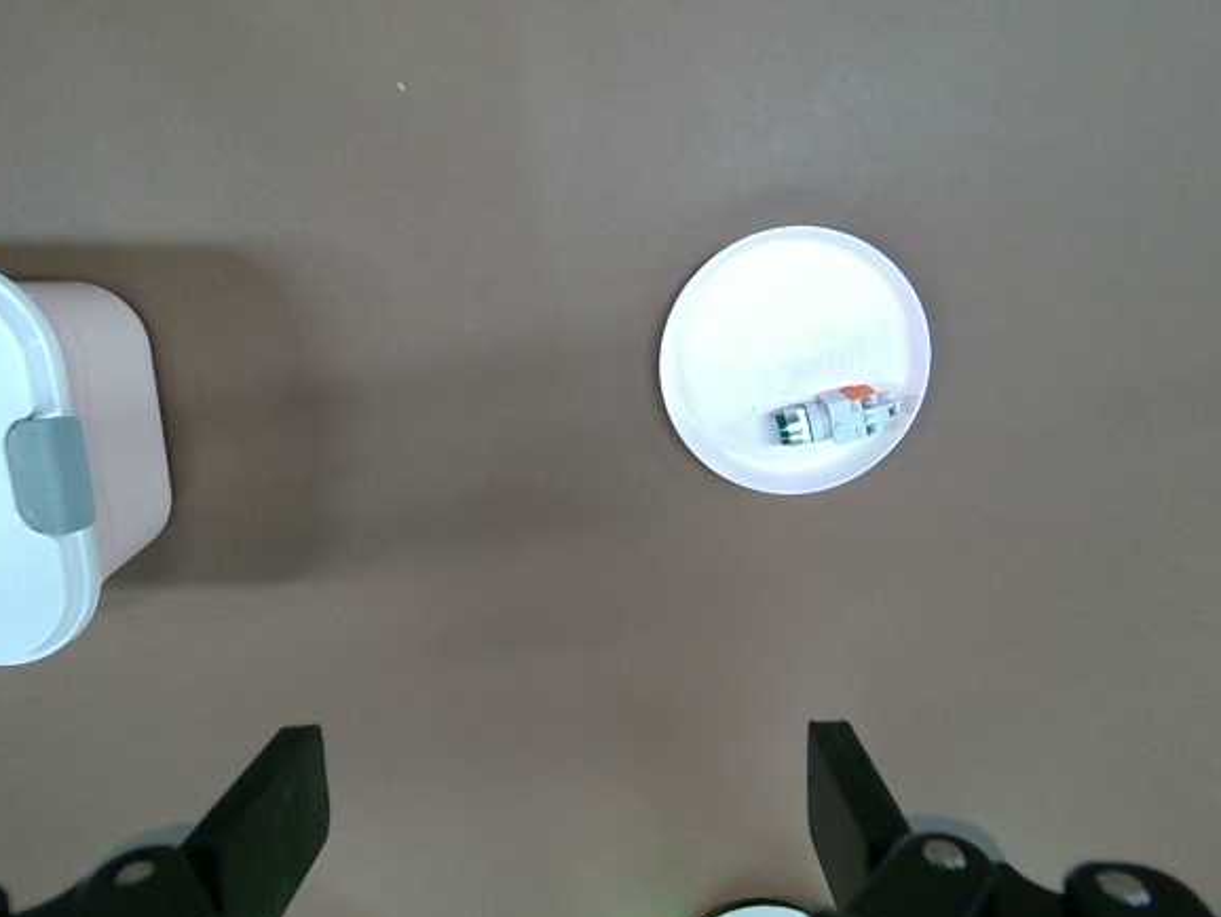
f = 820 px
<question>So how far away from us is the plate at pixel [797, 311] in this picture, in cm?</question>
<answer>~56 cm</answer>
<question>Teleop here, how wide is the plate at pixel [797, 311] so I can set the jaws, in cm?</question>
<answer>~19 cm</answer>
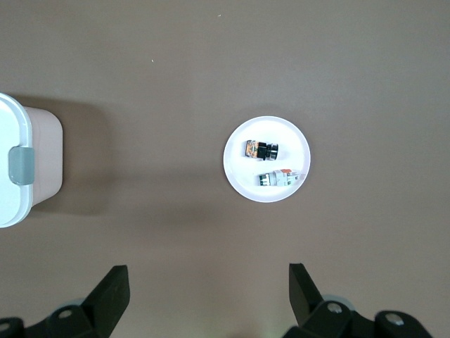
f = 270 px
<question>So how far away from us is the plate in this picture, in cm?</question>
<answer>~60 cm</answer>
